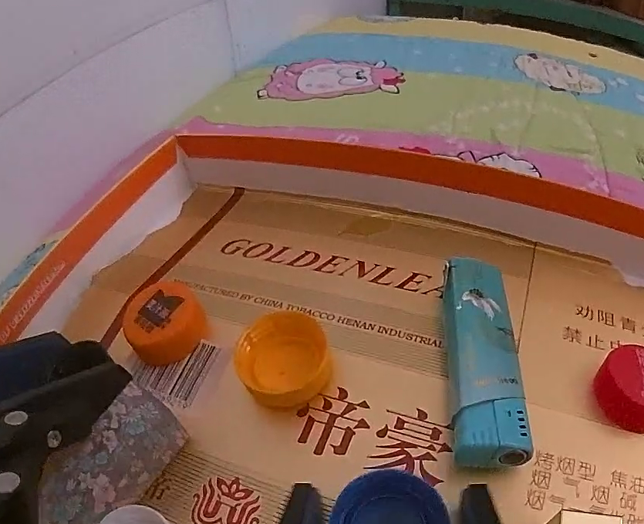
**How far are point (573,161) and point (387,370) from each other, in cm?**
I get 19.1 centimetres.

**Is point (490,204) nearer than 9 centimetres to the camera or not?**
No

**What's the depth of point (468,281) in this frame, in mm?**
About 162 millimetres.

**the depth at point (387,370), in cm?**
It's about 14.8 centimetres away.

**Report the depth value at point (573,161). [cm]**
Roughly 25.3 centimetres.

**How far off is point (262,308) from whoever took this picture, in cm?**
Depth: 17.6 centimetres.

